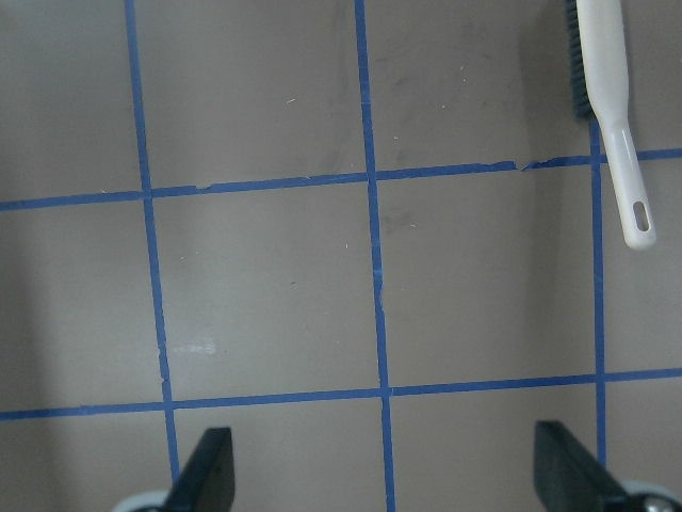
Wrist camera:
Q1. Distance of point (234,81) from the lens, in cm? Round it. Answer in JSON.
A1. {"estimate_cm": 53}

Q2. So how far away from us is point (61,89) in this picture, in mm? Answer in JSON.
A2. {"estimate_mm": 532}

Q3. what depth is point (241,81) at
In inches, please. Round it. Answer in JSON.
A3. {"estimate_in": 21}

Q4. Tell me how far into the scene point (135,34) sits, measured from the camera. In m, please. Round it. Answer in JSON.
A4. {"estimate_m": 0.52}

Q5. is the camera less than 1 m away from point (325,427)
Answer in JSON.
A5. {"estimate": true}

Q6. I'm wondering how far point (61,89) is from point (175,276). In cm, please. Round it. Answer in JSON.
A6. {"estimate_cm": 24}

